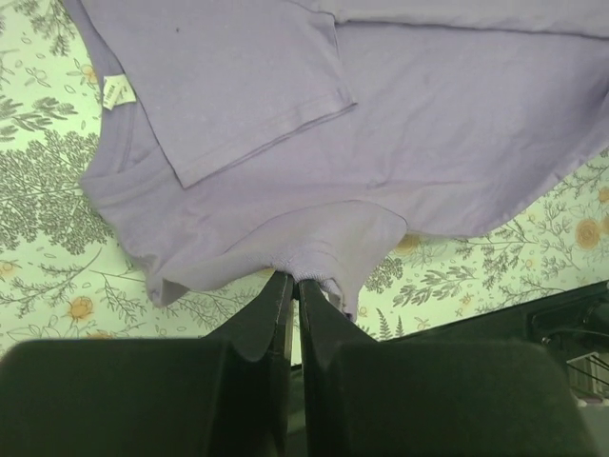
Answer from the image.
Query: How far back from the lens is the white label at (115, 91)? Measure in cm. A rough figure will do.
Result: roughly 32 centimeters
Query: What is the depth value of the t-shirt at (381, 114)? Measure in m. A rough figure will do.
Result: roughly 0.39 meters
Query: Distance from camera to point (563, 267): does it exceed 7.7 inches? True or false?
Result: true
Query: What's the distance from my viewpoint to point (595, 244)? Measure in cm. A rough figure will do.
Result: roughly 47 centimeters
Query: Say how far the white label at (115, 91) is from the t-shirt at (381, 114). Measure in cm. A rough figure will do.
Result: roughly 25 centimeters
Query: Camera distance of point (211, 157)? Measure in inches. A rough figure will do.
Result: roughly 14 inches
